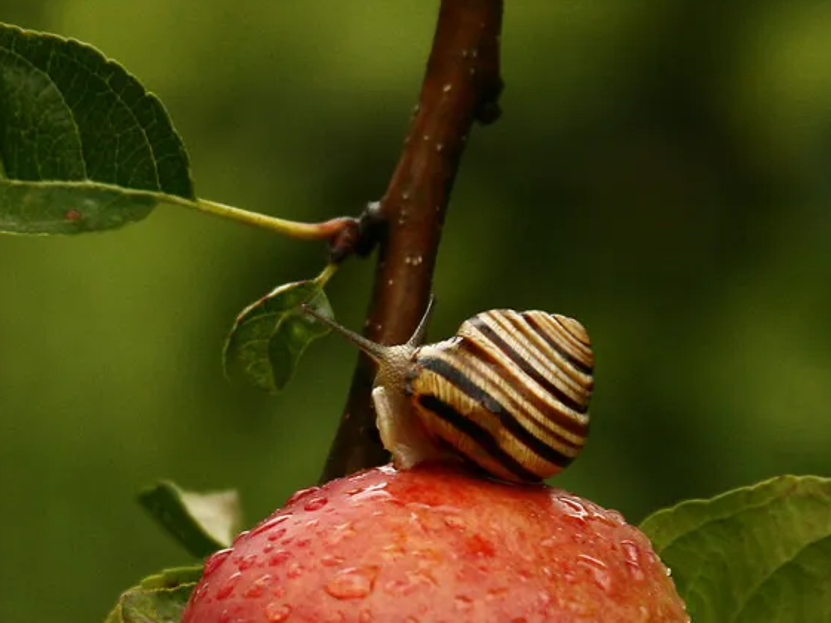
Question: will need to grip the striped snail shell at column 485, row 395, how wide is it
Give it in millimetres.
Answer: Around 24 mm across.

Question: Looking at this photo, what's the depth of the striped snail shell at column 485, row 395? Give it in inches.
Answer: Looks like 11.1 in.

